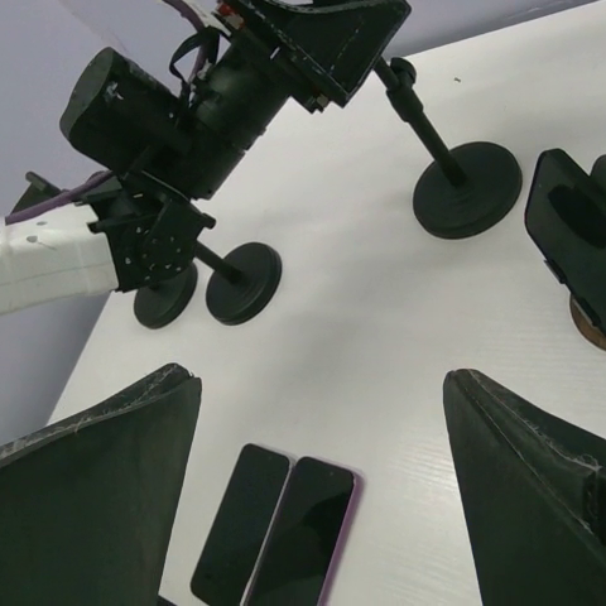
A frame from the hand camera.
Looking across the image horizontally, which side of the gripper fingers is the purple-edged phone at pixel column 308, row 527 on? left
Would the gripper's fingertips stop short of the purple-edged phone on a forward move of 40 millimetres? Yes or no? yes
